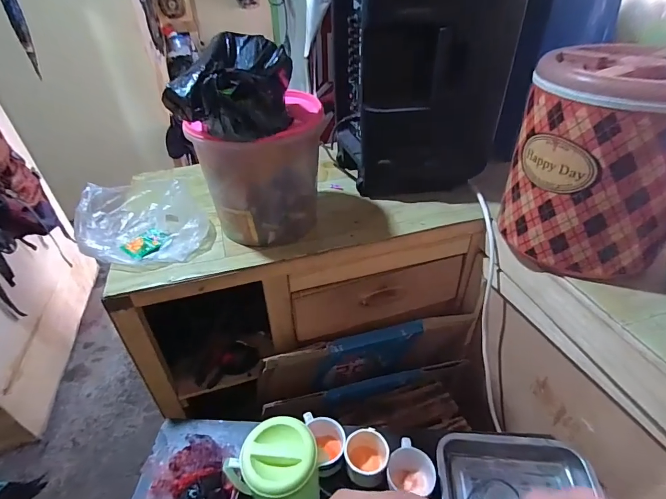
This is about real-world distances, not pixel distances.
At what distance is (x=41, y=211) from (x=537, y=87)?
1.903 meters

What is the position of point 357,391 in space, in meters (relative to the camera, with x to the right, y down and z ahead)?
(0.063, 0.369, 0.985)

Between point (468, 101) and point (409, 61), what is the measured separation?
15.2cm

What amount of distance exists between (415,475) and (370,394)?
0.305 metres

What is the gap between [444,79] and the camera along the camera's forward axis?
75.4 cm

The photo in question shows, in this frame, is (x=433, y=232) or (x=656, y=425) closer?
(x=656, y=425)

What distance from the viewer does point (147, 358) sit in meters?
0.777

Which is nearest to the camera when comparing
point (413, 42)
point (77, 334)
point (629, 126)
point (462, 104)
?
point (629, 126)

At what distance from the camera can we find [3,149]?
150.4 cm

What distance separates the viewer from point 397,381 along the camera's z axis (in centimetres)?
100.7

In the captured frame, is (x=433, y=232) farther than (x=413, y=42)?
Yes

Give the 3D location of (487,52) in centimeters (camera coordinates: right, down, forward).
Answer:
(29.1, -37.4, 73.5)

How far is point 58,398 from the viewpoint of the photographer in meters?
1.765

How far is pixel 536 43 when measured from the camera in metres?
0.897

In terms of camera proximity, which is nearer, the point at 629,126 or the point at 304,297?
the point at 629,126

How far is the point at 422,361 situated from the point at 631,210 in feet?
1.968

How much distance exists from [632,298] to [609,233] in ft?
0.409

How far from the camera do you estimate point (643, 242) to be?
0.616 meters

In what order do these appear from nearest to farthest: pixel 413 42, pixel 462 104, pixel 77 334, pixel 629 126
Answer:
pixel 629 126
pixel 413 42
pixel 462 104
pixel 77 334

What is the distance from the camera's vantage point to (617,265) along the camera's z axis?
647 millimetres

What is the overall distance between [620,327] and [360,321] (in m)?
0.478

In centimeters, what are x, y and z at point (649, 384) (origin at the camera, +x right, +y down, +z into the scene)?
(45.1, 19.3, 55.6)

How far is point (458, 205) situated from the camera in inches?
34.13
